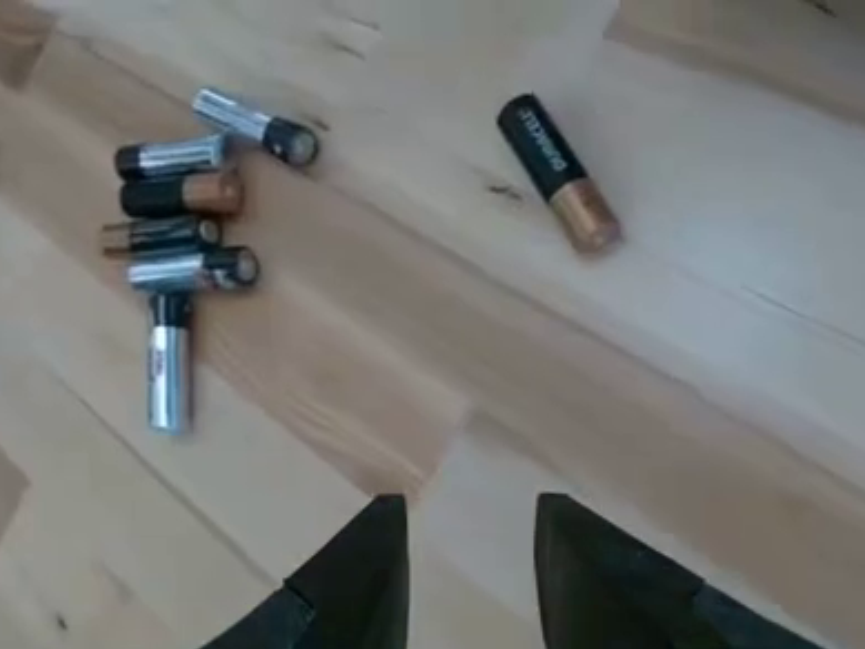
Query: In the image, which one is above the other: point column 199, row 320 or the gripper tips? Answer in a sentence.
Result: In the image, point column 199, row 320 is above the gripper tips.
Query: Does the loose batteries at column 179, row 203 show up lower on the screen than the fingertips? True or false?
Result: False.
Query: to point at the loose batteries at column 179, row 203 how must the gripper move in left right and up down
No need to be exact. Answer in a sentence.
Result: In the plane normal to the approach direction, the tool must move to align with the loose batteries at column 179, row 203 by 9cm left and 3cm up.
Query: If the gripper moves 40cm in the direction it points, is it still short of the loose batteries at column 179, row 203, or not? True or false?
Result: False
